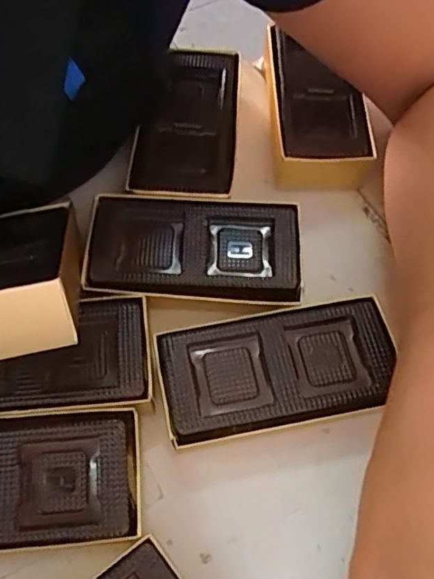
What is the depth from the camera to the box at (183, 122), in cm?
35.0
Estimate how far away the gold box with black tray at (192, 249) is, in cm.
31.0
